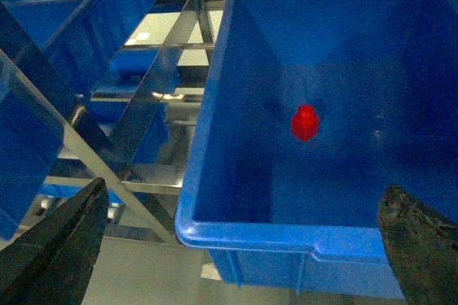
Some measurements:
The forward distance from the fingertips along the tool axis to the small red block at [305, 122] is 36.6 centimeters.
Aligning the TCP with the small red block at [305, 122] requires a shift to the right.
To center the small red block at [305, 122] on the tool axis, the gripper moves 12.9 centimeters to the right and 19.6 centimeters down.
